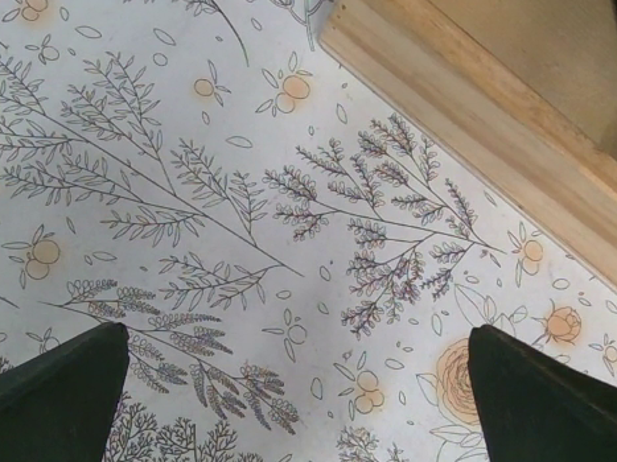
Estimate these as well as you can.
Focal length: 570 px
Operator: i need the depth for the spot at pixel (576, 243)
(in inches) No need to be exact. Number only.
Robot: 11
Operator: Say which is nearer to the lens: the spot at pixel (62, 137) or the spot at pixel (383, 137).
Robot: spot at pixel (62, 137)
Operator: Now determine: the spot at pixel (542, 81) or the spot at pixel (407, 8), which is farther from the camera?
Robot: spot at pixel (542, 81)
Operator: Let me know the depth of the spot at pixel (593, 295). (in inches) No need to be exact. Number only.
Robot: 11
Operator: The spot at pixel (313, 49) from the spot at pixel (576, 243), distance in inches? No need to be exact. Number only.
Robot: 6
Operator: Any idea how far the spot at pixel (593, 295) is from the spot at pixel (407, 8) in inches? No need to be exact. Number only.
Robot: 7
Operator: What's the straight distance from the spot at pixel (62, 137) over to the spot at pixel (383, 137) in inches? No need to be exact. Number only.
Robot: 6
